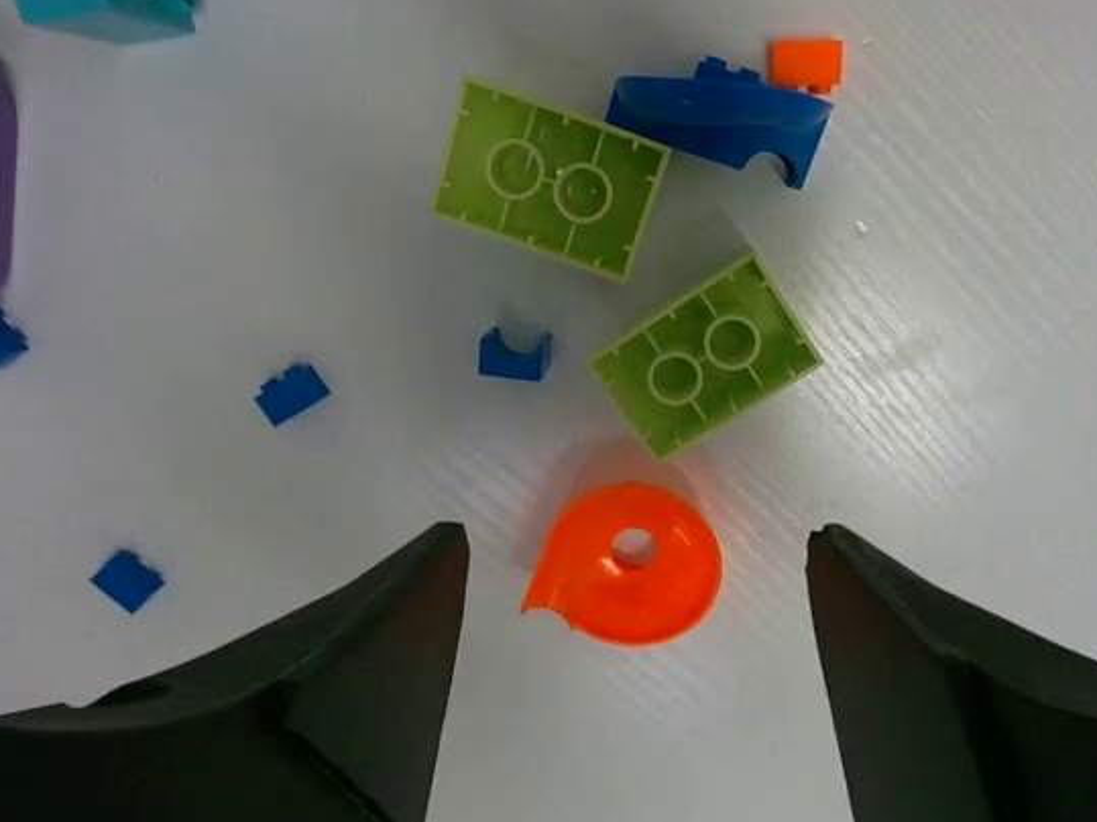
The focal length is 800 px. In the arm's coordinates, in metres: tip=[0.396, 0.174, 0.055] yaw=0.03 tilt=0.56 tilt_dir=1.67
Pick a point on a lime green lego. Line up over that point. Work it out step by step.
Lime green lego: pixel (560, 182)
Going straight down, the gripper lands at: (645, 454)
Gap right in the image ≈ -0.018 m
Gap up in the image ≈ 0.065 m
Image right, in the arm's axes = (cos(yaw), sin(yaw)) = (cos(0.03), sin(0.03)) = (1.000, 0.030)
Image up, in the arm's axes = (-sin(yaw), cos(yaw)) = (-0.030, 1.000)
Move = gap right * image right + gap up * image up = -0.018 * (1.000, 0.030) + 0.065 * (-0.030, 1.000) = (-0.020, 0.064) m
Target = tip + move = (0.396, 0.174) + (-0.020, 0.064) = (0.376, 0.238) m
Length of the move = sqrt((-0.020)^2 + 0.064^2) = 0.067 m
Lined up before the move (within 0.02 m)? 0.067 >= 0.02, so no
